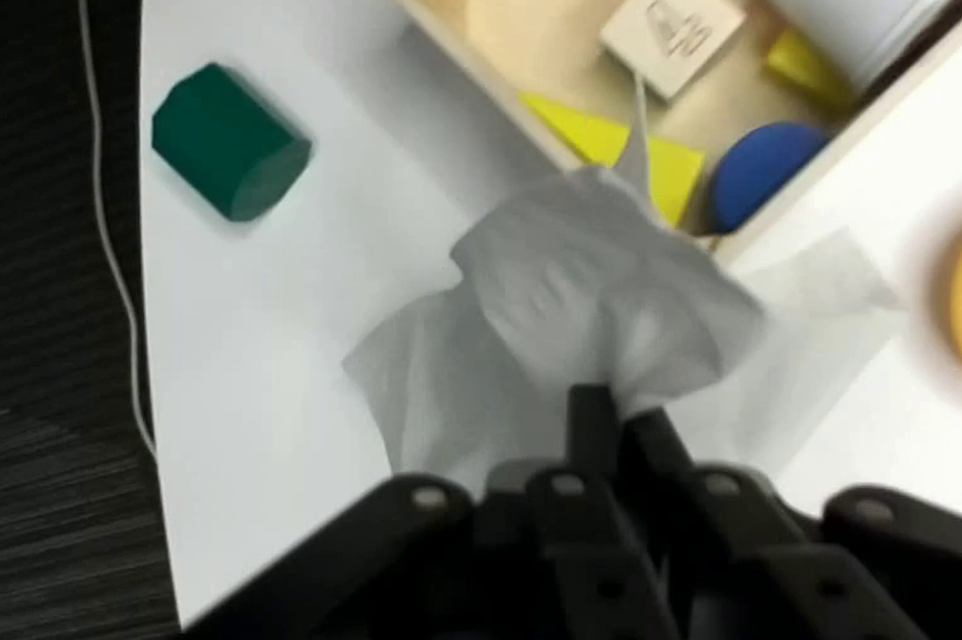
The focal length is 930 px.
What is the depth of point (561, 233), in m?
0.174
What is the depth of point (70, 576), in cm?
127.4
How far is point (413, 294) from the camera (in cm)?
32.9
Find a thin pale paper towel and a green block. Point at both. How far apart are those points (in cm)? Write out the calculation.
Thin pale paper towel: at (603, 290), depth ≈ 17.0 cm
Green block: at (229, 146), depth ≈ 29.9 cm
Offset in the image plane ≈ 11.0 cm
Depth offset = 29.9 − 17.0 = 12.9 cm
Total distance = √(offset in the image plane² + depth offset²) = √(11.0² + 12.9²) = 17.0 cm
